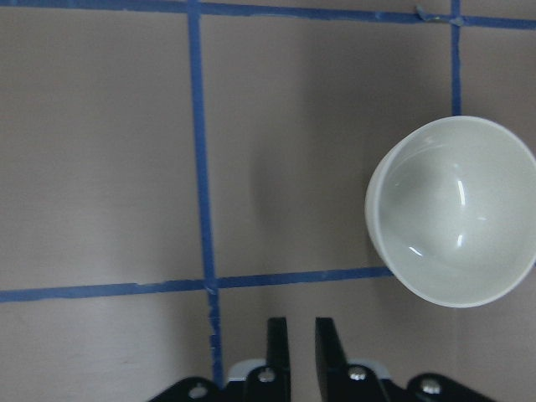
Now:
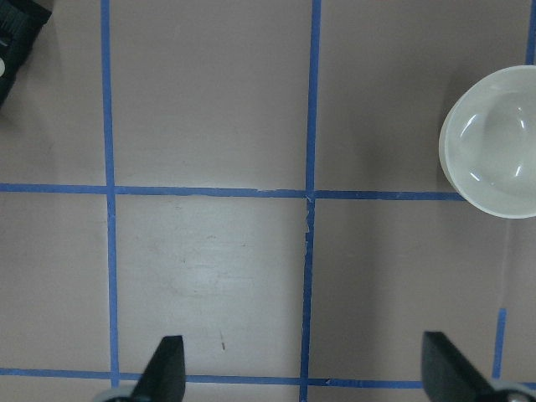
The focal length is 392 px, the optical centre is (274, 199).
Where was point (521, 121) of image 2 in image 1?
[458, 180]
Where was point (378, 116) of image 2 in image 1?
[291, 180]
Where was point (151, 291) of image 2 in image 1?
out of view
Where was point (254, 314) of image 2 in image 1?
out of view
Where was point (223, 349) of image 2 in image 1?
out of view
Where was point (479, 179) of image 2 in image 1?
[417, 251]
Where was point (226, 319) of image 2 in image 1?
out of view
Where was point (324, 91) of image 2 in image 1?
[220, 151]
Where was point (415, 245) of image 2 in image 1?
[349, 336]
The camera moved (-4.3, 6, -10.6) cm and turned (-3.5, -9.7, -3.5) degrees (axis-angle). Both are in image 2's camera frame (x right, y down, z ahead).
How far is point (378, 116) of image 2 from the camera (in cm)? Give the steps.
In image 1: (291, 180)
Lens distortion: small
With the camera's turn undone = (291, 180) rotated by (3.5, 9.7, 3.5) degrees = (361, 158)
Shift in y = 158 - 116 = 42 px
Pixels from centre = 158 - 199 = -41 px
Depth = (focal length · move down - pixels from centre · move ahead) / shift = (392 · 6 - (-41) · (-10.6)) / 42 = (2352 - 434.6) / 42 = 1917.4 / 42 = 45.7 cm
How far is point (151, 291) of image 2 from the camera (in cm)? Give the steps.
In image 1: out of view, so can't triangulate
Depth ≈ 49.6 cm
